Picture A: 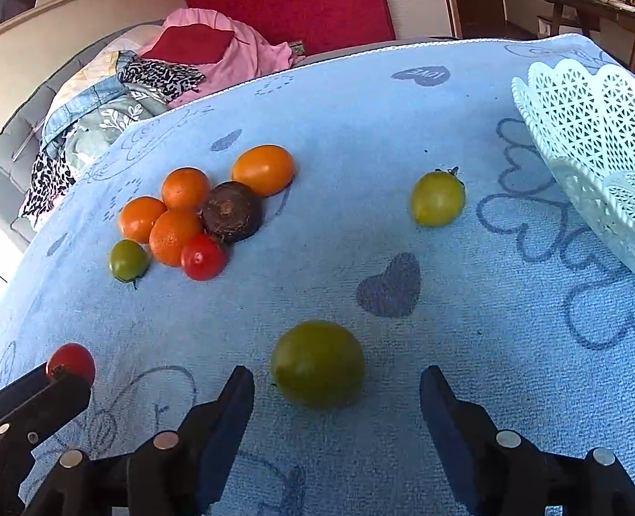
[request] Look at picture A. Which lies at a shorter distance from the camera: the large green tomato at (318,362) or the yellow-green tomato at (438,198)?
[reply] the large green tomato
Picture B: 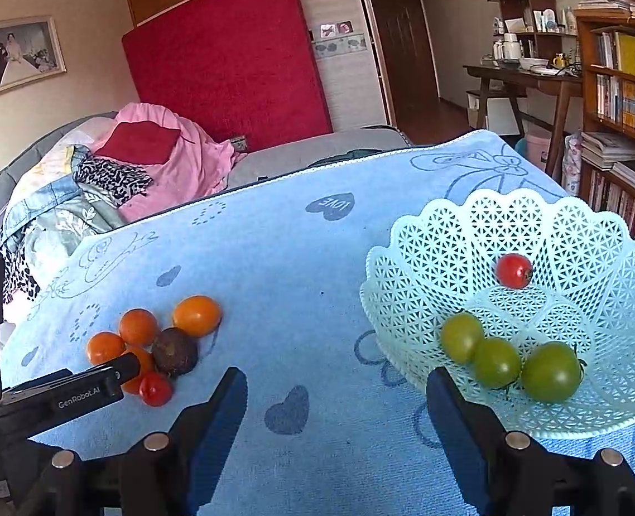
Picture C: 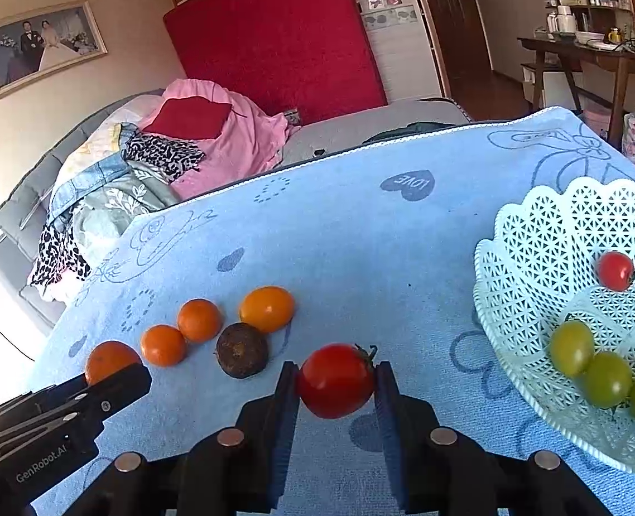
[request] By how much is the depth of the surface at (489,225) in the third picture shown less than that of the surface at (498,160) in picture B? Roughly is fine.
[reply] 15cm
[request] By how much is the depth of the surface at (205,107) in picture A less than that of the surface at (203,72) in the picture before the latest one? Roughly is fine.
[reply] 230cm
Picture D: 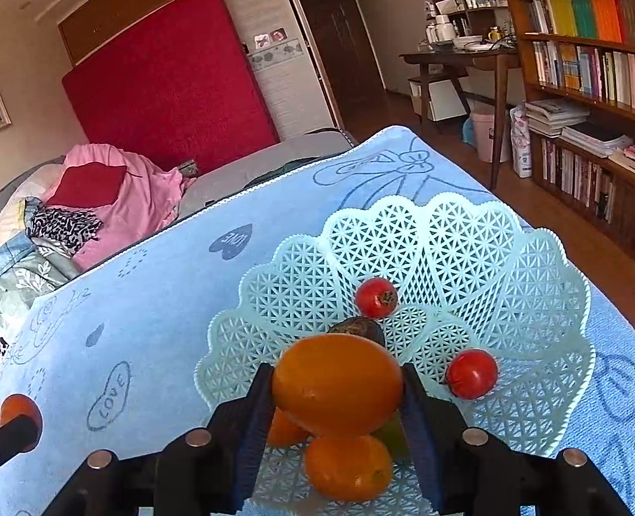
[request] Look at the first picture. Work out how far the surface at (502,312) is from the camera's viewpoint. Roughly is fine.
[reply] 13cm
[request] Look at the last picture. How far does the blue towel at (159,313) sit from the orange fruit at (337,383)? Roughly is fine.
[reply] 31cm
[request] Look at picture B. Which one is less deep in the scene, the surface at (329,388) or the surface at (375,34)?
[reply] the surface at (329,388)
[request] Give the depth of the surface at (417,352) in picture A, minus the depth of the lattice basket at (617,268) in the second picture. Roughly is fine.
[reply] -5cm
